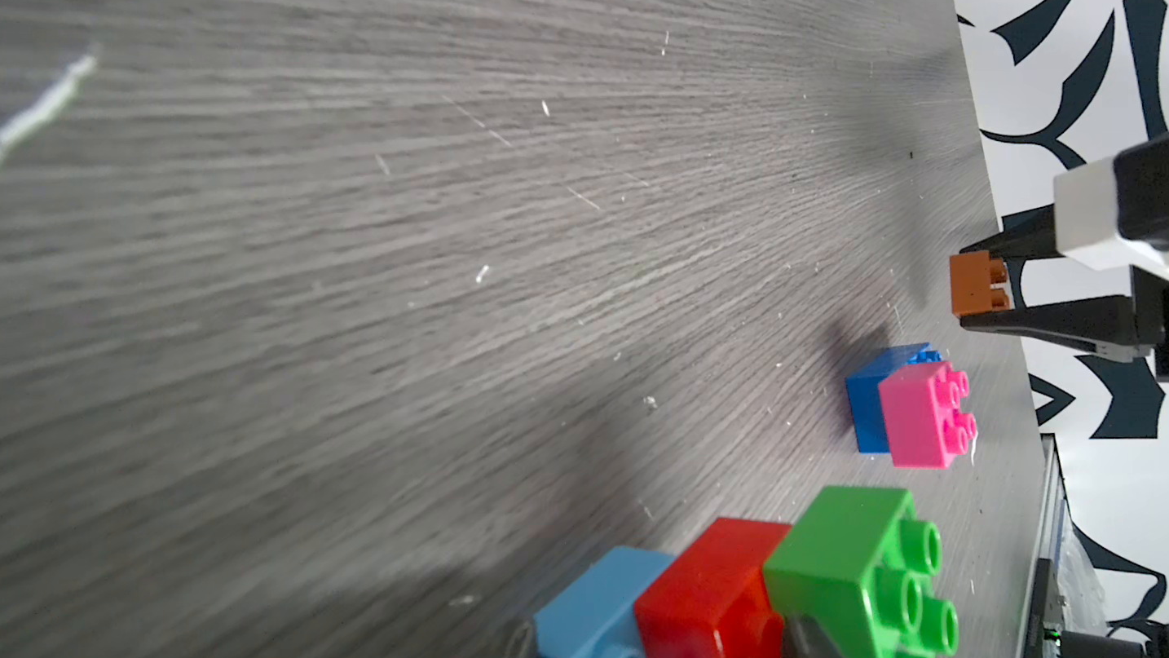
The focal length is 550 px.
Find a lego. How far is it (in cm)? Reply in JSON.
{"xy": [711, 629], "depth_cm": 8.4}
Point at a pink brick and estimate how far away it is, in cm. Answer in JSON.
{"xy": [923, 390], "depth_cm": 19.4}
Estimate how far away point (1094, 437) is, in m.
0.60
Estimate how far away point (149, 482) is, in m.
0.07
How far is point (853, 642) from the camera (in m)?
0.09
